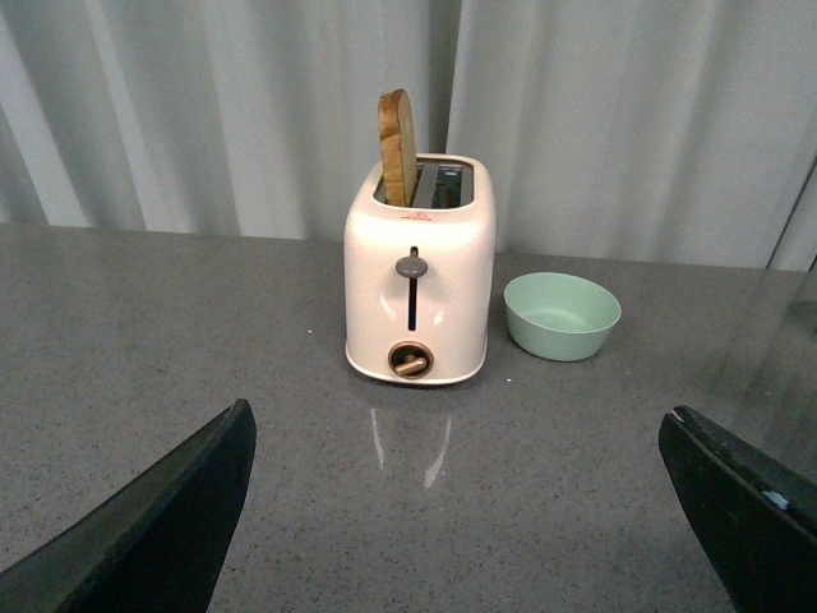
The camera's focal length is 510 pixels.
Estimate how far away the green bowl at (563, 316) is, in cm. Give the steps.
Actual size ≈ 11.5 cm
Edges: (508, 316), (619, 316)
Apparent size = 619 - 508 = 111 px
Depth = focal length · actual size / apparent size = 510 · 11.5 / 111 = 52.8 cm
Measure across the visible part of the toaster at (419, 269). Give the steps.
Actual size ≈ 12.1 cm
Edges: (345, 266), (491, 272)
Apparent size = √((491 - 345)² + (272 - 266)²) = 146 px
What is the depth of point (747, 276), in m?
0.702
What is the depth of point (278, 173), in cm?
70.5
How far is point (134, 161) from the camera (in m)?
0.705
